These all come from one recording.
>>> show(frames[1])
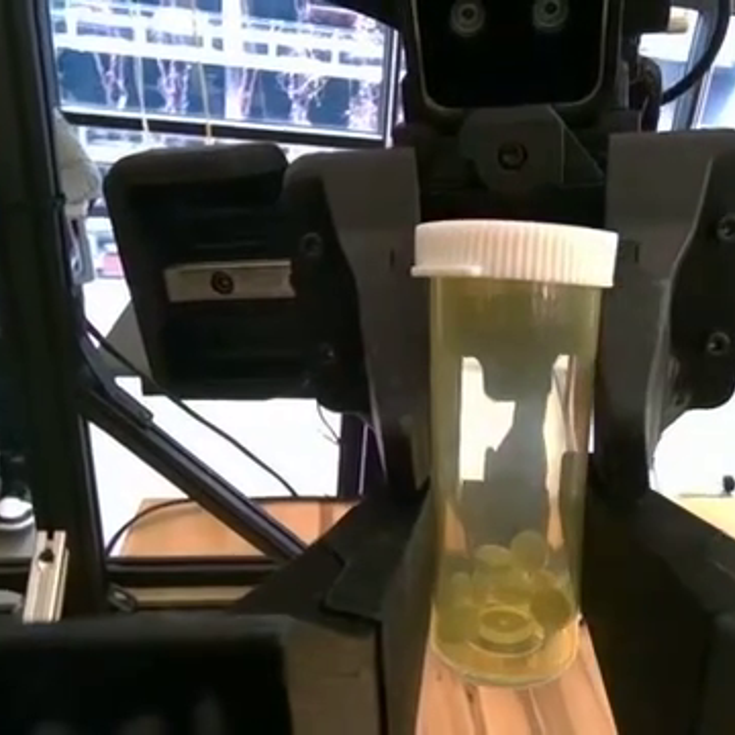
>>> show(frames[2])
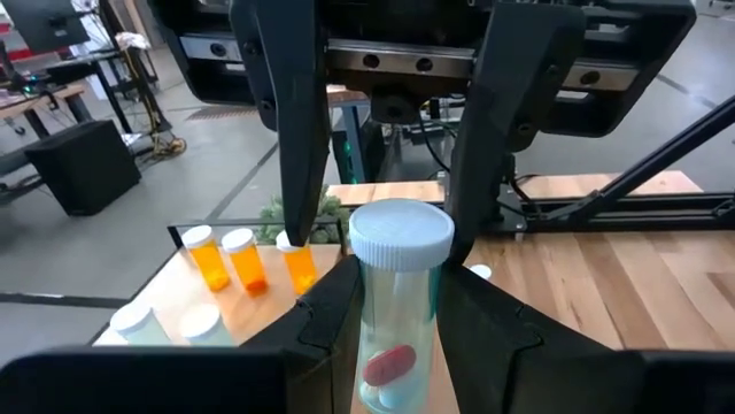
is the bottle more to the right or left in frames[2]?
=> left
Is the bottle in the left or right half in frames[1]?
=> right
